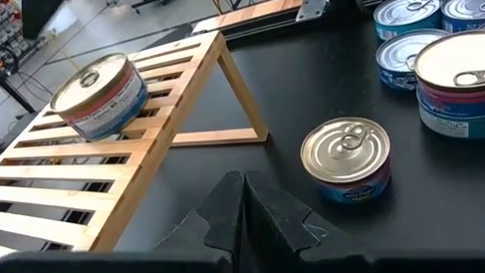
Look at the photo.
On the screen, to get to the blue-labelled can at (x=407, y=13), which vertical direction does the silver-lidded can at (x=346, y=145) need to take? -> up
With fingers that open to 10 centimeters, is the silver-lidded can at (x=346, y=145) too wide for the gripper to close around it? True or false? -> False.
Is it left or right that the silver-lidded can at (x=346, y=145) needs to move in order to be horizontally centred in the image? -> left
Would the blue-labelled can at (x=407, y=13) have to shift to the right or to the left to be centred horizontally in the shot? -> left
